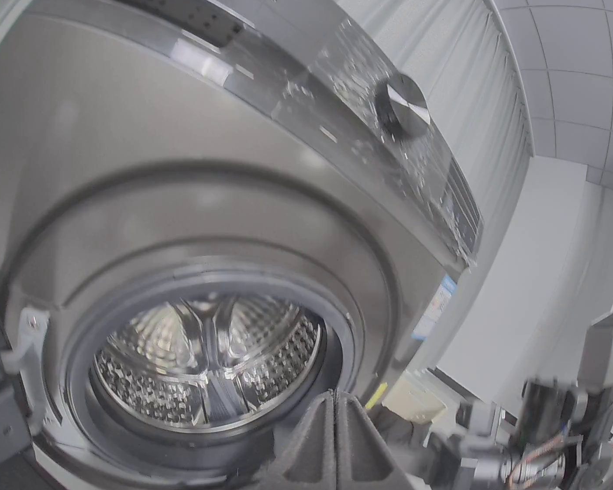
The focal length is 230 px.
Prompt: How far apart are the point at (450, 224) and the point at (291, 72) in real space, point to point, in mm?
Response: About 258 mm apart.

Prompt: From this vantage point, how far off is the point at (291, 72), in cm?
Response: Estimated at 13.4 cm.

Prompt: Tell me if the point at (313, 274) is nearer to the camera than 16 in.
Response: yep

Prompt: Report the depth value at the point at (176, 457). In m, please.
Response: Roughly 0.209 m from the viewpoint.

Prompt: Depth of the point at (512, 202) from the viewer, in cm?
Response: Roughly 184.6 cm.

